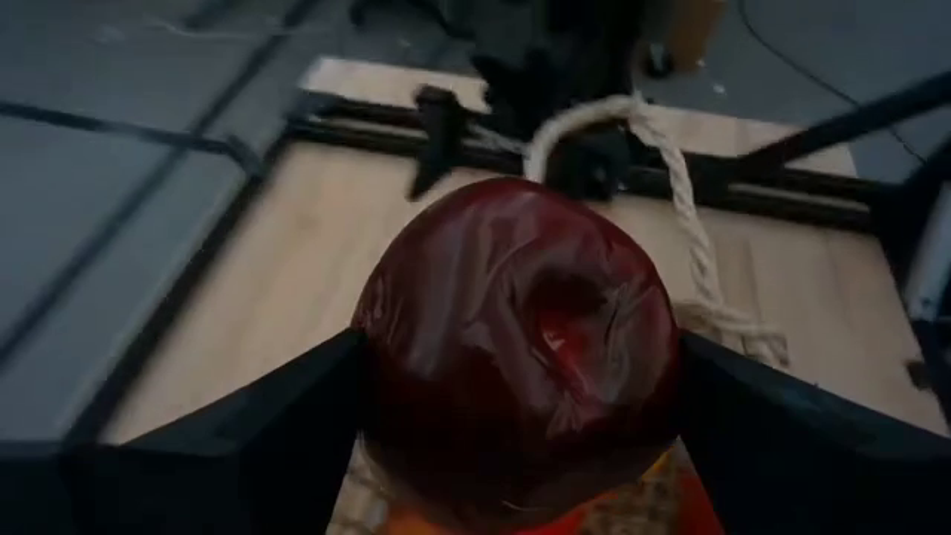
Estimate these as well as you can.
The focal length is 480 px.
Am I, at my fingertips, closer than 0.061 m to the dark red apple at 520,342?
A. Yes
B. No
A
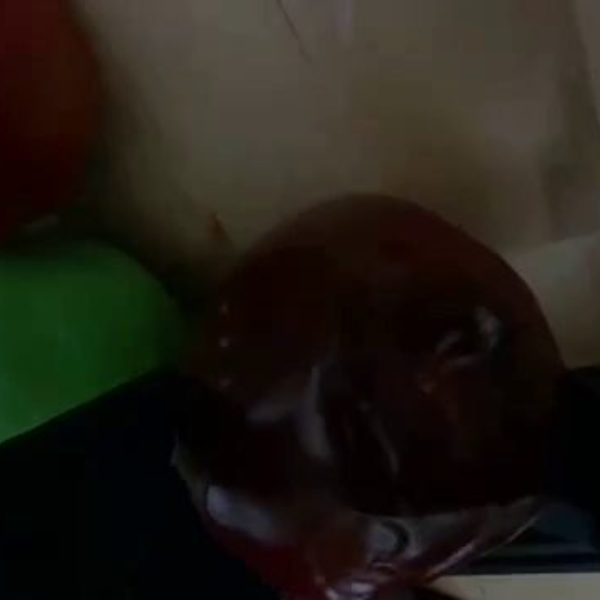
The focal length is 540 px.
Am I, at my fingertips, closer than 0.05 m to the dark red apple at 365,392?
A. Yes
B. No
A
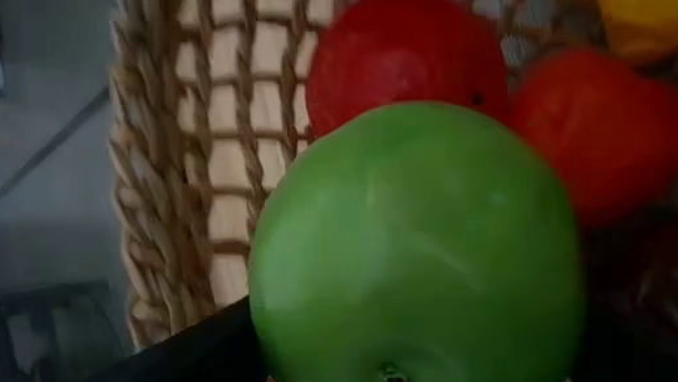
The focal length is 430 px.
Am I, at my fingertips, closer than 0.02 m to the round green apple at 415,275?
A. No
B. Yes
A
